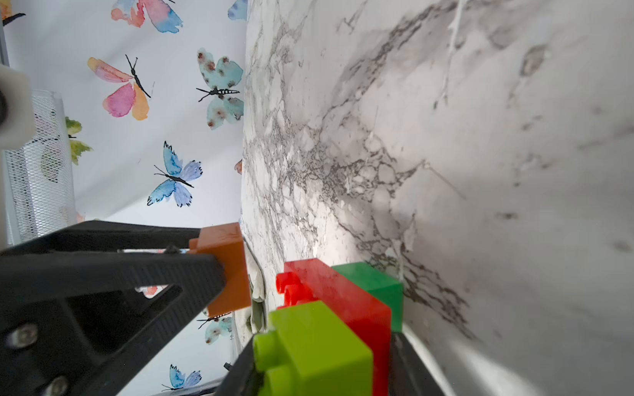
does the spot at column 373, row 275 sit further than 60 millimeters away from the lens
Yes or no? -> yes
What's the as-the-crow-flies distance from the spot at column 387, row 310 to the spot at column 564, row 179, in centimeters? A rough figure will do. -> 6 centimeters
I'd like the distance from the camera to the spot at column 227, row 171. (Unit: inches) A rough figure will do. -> 26 inches
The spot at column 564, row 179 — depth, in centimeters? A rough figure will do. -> 6 centimeters
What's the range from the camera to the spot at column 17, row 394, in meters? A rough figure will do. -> 0.09 meters
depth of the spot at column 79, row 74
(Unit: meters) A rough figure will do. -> 0.52 meters
